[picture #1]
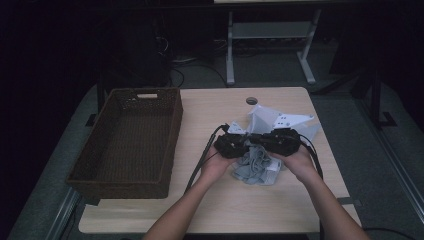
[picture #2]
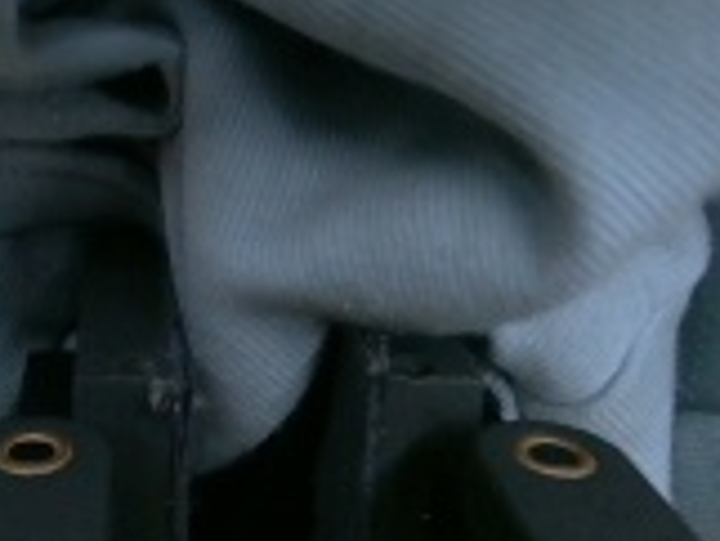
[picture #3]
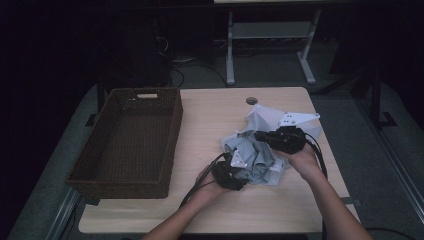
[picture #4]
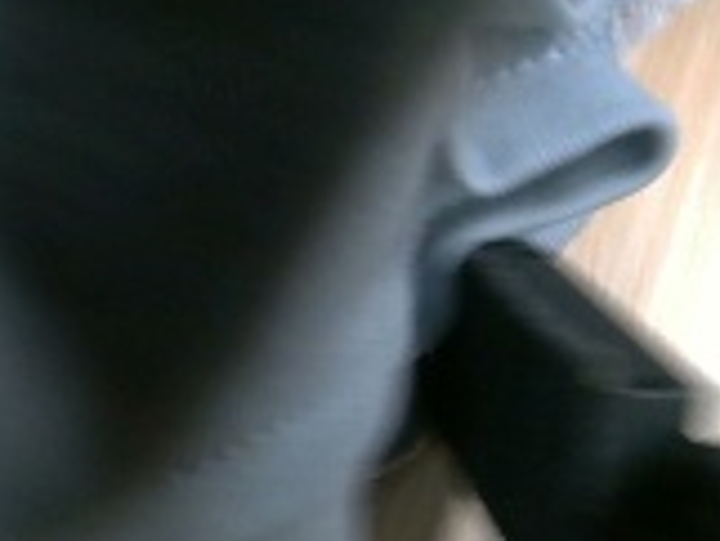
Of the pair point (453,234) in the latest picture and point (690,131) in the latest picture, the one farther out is point (690,131) in the latest picture.
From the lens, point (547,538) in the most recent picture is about 79mm away.
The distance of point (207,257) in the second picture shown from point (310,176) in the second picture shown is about 10mm.
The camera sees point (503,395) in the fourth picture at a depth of 85mm.
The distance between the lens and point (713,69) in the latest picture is 142mm.
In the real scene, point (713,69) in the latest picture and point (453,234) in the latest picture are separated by 66mm, point to point.
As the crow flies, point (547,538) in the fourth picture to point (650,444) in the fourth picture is 11mm.
